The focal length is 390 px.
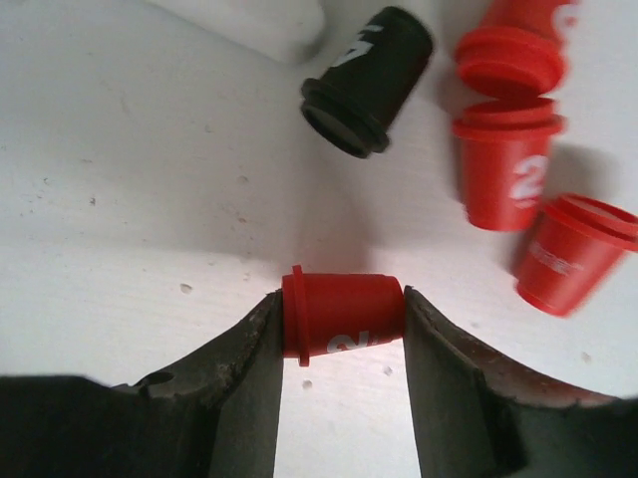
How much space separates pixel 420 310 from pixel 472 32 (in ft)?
0.296

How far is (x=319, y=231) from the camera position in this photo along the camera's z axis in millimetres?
165

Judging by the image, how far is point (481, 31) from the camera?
0.121 m

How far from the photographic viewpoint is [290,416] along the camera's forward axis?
192mm

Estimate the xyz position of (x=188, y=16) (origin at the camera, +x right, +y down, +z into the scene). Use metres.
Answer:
(-0.046, -0.078, 0.135)

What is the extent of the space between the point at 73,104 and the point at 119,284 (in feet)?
0.247

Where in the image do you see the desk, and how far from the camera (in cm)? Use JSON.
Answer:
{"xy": [119, 149], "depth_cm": 15.4}

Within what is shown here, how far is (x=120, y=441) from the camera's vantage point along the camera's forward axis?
0.143 ft

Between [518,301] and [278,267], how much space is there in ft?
0.359

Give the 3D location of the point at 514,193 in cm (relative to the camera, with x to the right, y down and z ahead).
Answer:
(6.7, -1.6, 13.4)

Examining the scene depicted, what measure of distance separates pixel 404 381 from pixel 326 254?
7.5cm

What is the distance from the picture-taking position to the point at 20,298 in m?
0.171

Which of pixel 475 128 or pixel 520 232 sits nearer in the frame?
pixel 475 128

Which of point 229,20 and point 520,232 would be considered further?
point 520,232

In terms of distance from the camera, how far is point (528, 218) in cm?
14.3

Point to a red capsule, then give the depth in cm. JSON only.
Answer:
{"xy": [344, 317], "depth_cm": 13.2}

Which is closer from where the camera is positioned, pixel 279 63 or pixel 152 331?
pixel 279 63

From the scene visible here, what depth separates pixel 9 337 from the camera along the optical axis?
0.177 m

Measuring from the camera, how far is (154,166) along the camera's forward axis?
15.6 cm
